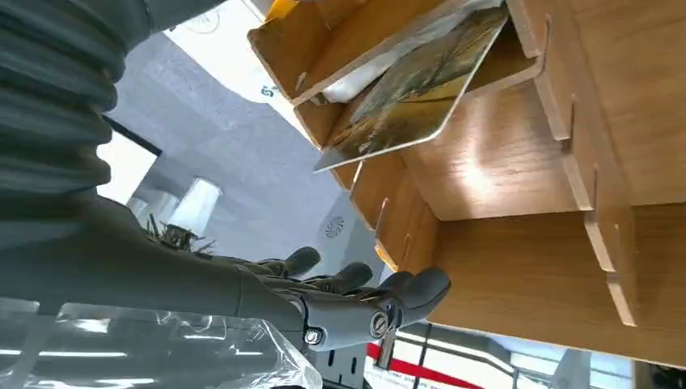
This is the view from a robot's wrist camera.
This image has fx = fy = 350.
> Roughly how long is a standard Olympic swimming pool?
50 metres
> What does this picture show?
A dark robotic hand reaches beside a brown wooden unit with compartments, one of which holds a thin printed panel, with a grey floor and a bright room beyond.
> How far off is the brown divided box at x=518, y=170 from whoever took this picture, in cm? No need to be exact. Number only.
16
> Quick one: depth of pixel x=515, y=215, in cm? No need to be exact. Number only.
18
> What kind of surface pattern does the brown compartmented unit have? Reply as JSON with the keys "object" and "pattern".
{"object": "brown compartmented unit", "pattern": "wood grain"}
> Which is the closer of the two, pixel x=425, y=235 or pixel x=666, y=139?
pixel x=666, y=139
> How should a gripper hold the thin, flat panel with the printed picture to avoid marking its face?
Gently, by its edges
> Give me the depth of pixel x=285, y=329. (in cm) No need to be exact. Number only.
9
